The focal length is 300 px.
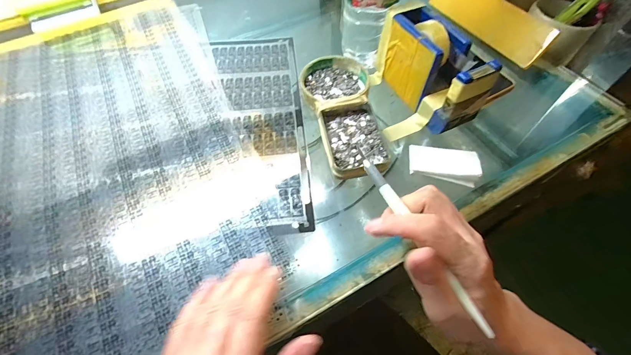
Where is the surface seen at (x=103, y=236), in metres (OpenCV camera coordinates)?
(-0.194, 0.054, 0.270)

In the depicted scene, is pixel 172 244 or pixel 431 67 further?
pixel 431 67

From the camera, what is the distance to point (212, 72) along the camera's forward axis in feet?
1.276

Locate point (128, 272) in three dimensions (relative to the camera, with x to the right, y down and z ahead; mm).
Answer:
(-162, 82, 256)

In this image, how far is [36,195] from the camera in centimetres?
29.1

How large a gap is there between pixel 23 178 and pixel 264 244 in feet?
0.866

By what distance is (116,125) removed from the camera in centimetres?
34.3

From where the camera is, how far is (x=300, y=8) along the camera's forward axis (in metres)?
0.670

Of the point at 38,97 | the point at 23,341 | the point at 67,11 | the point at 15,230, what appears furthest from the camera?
the point at 67,11

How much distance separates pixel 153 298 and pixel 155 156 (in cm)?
14.5

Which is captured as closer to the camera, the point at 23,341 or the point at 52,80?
the point at 23,341

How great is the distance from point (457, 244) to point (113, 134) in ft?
1.186

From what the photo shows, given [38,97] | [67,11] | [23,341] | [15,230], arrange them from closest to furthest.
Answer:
[23,341] < [15,230] < [38,97] < [67,11]

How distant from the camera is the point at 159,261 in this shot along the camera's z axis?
26.0 centimetres

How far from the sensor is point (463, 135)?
0.545 meters

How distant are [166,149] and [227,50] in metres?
0.184

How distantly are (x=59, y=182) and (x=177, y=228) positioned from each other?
0.141 metres

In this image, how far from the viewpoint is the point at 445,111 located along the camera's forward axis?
295 mm

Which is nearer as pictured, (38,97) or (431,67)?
(431,67)

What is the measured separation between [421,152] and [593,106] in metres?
0.241

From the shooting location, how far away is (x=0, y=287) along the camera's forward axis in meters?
0.250

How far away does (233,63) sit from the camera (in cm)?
40.1

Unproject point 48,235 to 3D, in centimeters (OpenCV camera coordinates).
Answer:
(-24.5, 5.3, 27.2)
